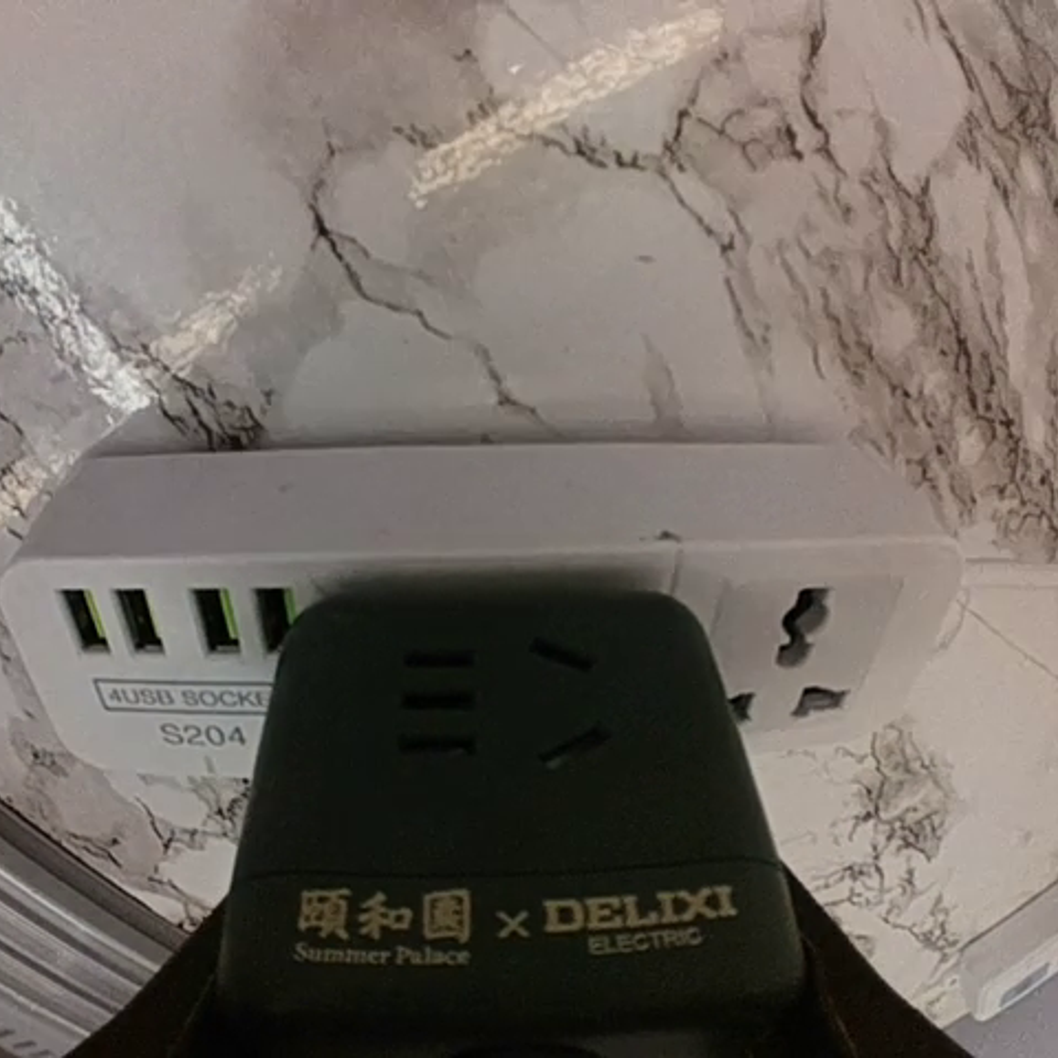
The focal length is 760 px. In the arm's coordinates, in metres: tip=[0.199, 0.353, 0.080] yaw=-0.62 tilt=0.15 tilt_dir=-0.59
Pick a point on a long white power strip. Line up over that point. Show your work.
Long white power strip: pixel (157, 585)
Spot straight below the gripper: (432, 630)
Error right in the image: about -0.042 m
Error up in the image: about 0.036 m
Image right, in the arm's axes = (cos(yaw), sin(yaw)) = (cos(-0.62), sin(-0.62)) = (0.814, -0.581)
Image up, in the arm's axes = (-sin(yaw), cos(yaw)) = (0.581, 0.814)
Move = error right * image right + error up * image up = -0.042 * (0.814, -0.581) + 0.036 * (0.581, 0.814) = (-0.013, 0.054) m
Target = tip + move = (0.199, 0.353) + (-0.013, 0.054) = (0.186, 0.407) m
Length of the move = sqrt((-0.013)^2 + 0.054^2) = 0.056 m
Lined up already (within 0.02 m)? 0.056 >= 0.02, so no
